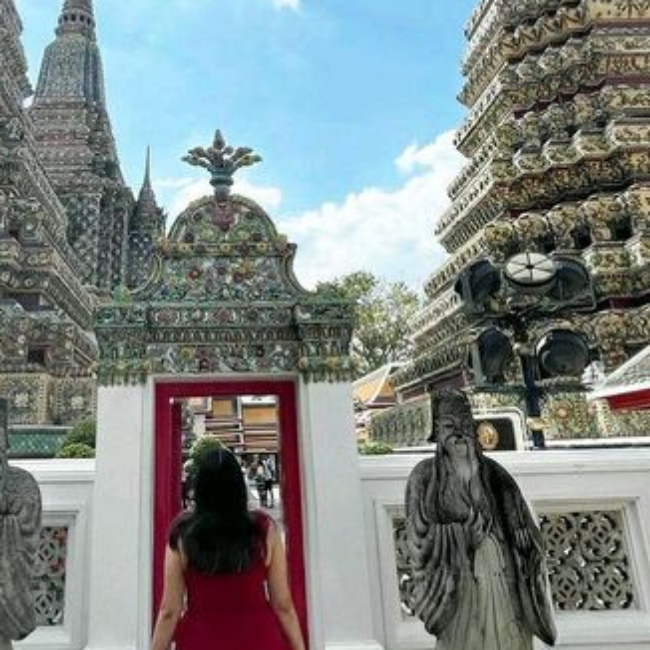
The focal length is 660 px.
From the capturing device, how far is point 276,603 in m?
2.99

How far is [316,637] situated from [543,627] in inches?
60.7

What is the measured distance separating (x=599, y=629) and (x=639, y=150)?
397 inches

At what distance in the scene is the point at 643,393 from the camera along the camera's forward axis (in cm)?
658

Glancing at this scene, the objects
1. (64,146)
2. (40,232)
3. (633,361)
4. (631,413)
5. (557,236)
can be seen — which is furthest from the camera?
(64,146)

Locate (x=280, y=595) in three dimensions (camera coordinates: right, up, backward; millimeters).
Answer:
(-217, -1136, -2992)

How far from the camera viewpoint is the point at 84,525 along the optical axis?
485 cm

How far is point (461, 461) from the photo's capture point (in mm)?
4101

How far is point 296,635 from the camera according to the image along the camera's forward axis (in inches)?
117

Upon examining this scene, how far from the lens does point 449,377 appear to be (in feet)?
49.9

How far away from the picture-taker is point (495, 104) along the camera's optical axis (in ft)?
50.1

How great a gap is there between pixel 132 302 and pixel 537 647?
3749mm

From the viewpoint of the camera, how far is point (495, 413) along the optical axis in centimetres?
795

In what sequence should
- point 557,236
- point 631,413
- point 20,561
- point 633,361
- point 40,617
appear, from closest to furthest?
point 20,561
point 40,617
point 633,361
point 631,413
point 557,236

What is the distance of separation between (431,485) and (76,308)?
16352 millimetres

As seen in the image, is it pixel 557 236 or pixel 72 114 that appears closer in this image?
pixel 557 236

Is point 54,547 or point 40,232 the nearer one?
point 54,547

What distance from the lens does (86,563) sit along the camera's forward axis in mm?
4789

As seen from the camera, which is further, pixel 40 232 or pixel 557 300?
pixel 40 232

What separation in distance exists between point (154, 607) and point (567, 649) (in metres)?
2.89

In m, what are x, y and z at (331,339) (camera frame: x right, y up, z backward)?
(0.02, -0.08, -5.05)

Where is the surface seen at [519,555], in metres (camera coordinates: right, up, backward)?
(1.05, -1.25, -4.08)

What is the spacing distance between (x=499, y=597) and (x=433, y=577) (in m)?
0.36
